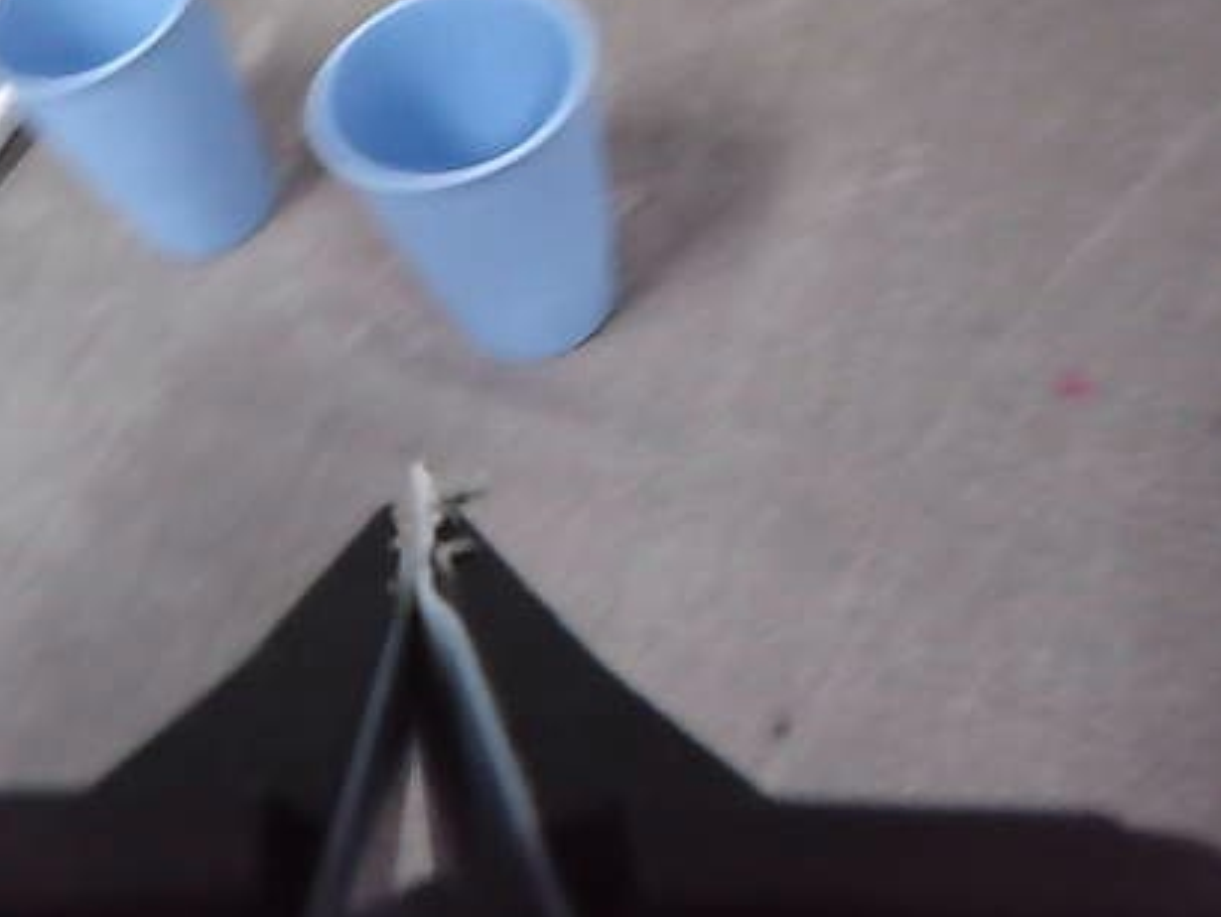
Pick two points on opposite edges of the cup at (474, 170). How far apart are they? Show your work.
True span ~ 7.5 cm
Edges: (346, 183), (603, 158)
Span in the image = sqrt((603 - 346)**2 + (183 - 158)**2) = 258 px
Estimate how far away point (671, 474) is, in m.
0.404
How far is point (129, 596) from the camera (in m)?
0.436
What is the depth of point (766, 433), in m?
0.403
